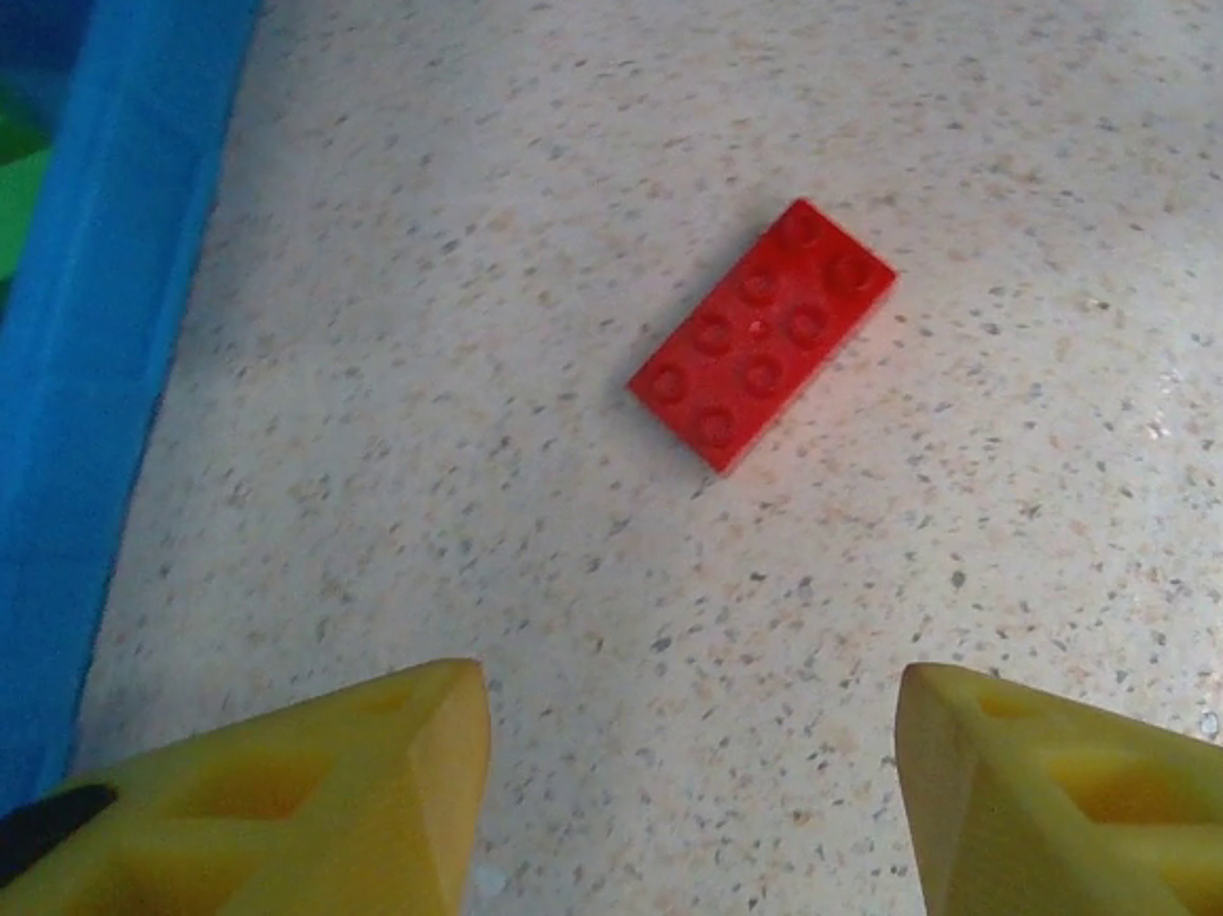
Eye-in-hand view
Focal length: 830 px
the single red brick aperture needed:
3.2cm.
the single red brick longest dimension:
6.3cm.
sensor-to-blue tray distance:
19.2cm.
